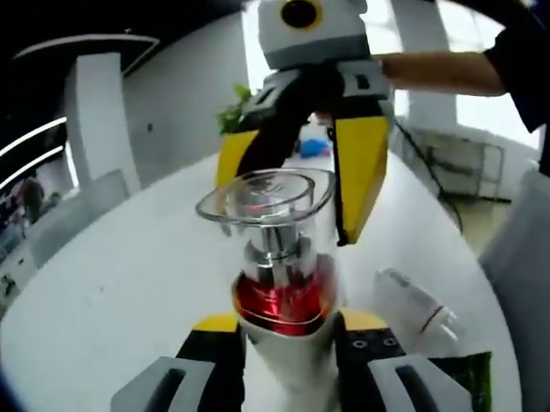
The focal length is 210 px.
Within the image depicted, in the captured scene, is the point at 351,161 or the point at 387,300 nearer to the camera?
the point at 351,161

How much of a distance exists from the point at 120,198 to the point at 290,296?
187.5 cm

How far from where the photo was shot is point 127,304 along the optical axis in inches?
8.81

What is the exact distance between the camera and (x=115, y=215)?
0.634 m

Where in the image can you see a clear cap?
[265, 193]

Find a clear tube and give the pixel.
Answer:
[418, 305]

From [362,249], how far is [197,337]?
0.254 meters

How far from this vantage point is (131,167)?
2.184 metres

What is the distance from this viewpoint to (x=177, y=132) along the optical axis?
2372 millimetres

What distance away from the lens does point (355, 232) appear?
2.30 inches

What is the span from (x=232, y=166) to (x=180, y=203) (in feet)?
1.880

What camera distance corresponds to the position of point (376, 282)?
20.3 cm

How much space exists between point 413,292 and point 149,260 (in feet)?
1.339

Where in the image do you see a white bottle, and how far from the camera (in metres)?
(288,346), 0.073 metres

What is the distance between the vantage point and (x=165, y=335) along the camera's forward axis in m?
0.180

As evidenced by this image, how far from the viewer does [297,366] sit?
7.9 centimetres

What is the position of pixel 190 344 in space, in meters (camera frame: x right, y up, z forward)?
(-0.036, -0.057, 0.067)

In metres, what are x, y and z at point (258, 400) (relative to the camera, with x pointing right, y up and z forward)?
(-0.015, -0.156, 0.111)

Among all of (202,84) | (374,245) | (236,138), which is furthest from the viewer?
(202,84)

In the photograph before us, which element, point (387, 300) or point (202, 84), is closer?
point (387, 300)
